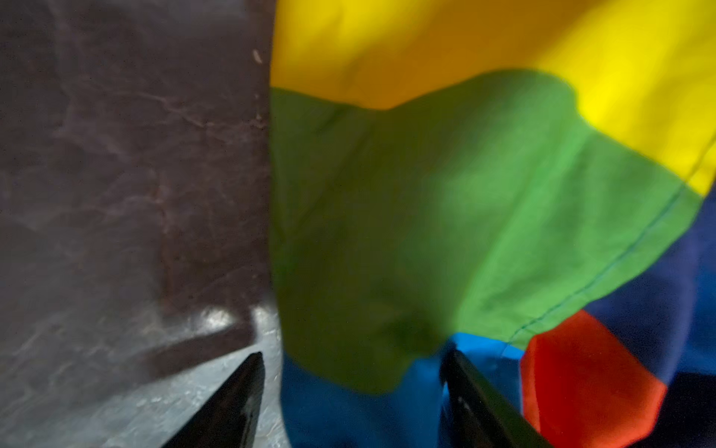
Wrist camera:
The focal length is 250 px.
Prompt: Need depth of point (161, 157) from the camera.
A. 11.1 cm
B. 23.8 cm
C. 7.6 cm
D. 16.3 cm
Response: C. 7.6 cm

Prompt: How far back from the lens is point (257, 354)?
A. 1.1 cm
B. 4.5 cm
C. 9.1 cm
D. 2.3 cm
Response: C. 9.1 cm

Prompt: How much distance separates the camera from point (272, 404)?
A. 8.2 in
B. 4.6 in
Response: B. 4.6 in

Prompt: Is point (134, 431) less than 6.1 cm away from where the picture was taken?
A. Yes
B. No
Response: B. No

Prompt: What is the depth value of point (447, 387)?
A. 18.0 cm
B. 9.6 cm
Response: B. 9.6 cm

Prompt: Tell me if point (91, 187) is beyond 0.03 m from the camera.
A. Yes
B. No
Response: A. Yes

